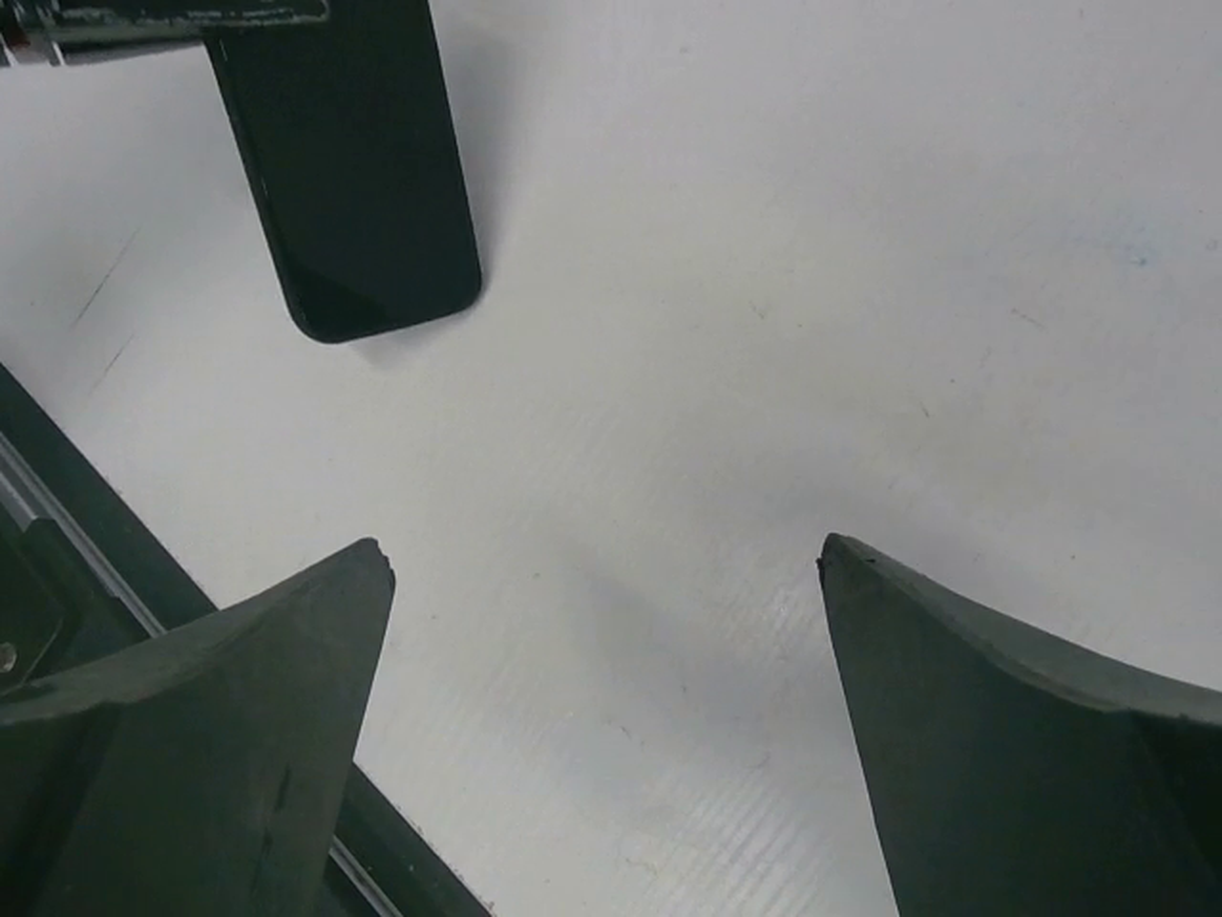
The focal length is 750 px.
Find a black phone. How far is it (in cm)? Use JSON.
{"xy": [337, 104], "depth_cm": 25.1}
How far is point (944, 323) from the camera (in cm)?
24.7
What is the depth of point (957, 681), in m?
0.092
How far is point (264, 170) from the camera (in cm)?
25.0
